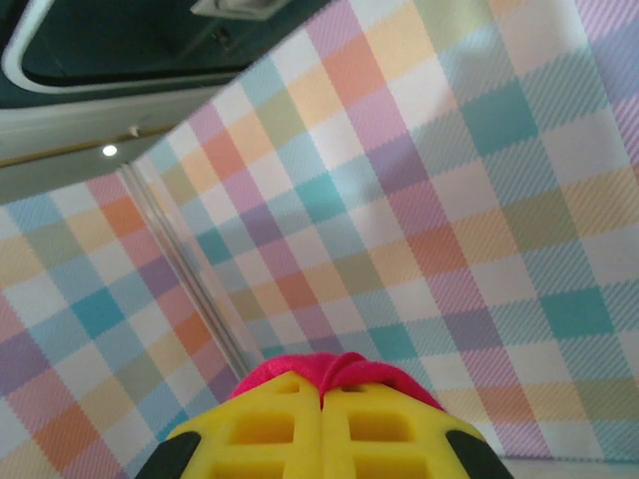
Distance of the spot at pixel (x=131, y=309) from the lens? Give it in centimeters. 92.4
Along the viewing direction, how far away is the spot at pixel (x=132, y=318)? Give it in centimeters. 92.0
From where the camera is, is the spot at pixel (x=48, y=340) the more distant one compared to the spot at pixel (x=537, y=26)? Yes.
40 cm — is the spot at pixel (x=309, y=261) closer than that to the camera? No.
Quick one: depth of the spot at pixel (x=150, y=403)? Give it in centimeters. 89.4
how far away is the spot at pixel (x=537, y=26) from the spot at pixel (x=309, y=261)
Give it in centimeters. 57.4
